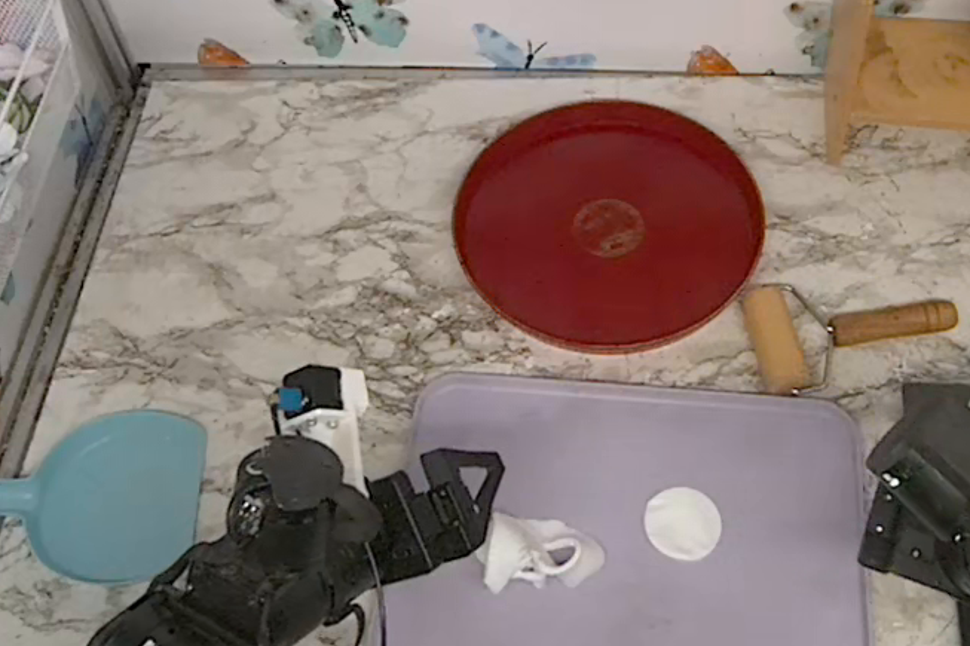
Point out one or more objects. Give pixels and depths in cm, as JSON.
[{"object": "teal plastic scoop", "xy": [106, 498], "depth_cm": 92.1}, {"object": "wooden shelf", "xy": [926, 79], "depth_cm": 113.0}, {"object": "red round tray", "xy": [603, 224], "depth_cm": 110.5}]
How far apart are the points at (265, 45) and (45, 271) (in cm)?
32.8
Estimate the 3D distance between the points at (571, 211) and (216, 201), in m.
0.36
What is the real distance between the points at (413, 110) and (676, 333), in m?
0.40
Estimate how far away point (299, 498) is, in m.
0.59
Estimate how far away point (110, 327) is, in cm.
103.4
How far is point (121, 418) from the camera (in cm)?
96.0
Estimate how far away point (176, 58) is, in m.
1.27
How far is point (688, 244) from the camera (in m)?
1.08
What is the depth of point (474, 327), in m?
1.03
